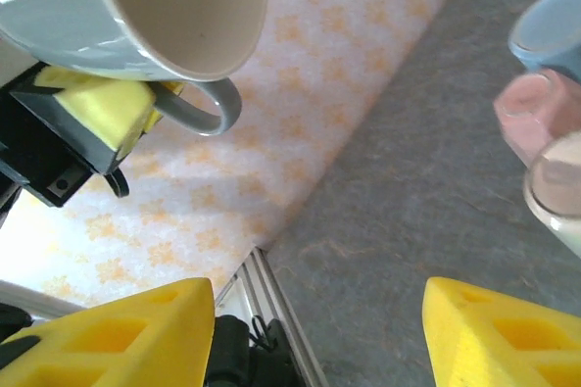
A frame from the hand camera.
Tell me the sideways distance I'd have to cover to line up with the blue mug at <578, 23>.
A. 10.2 inches left B. 10.2 inches right
B
Along the gripper's forward direction, how far do the fingertips have left to the blue mug at <578, 23>?
A. 12.8 inches B. 6.5 inches
A
